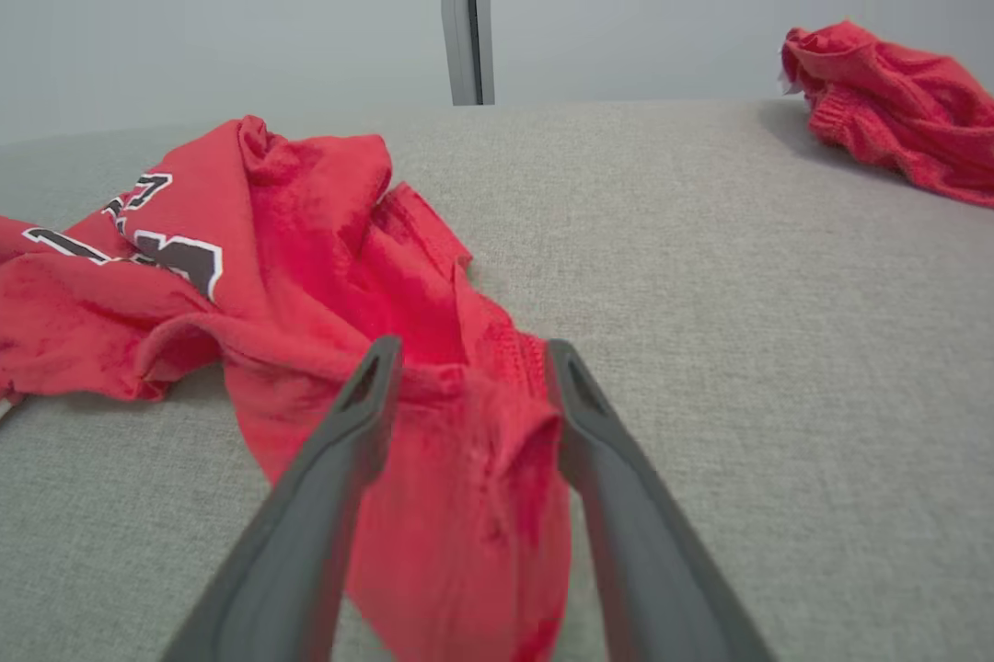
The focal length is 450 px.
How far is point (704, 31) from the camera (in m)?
0.551
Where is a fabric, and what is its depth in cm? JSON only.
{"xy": [813, 320], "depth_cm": 17.3}
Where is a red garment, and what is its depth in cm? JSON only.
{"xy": [903, 107], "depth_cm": 22.9}
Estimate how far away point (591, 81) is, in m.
0.614
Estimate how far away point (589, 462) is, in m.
0.079
